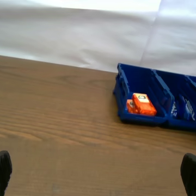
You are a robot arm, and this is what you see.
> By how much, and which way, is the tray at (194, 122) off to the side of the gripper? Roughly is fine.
Looks like 21 cm to the right.
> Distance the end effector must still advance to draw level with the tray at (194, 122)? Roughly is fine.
Close to 27 cm.
